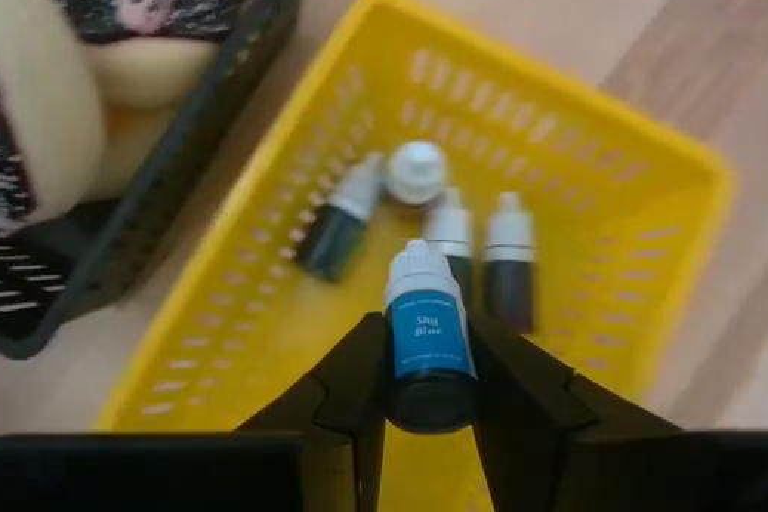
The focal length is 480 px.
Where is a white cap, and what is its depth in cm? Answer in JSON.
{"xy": [416, 179], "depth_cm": 15.9}
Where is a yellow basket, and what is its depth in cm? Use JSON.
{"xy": [623, 187], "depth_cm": 15.7}
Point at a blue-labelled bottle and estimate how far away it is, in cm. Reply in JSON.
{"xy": [432, 376], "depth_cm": 8.8}
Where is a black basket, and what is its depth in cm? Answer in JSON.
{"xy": [12, 284], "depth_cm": 15.4}
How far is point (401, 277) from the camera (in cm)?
11.8
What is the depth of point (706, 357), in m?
0.182
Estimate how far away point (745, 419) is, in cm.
17.9
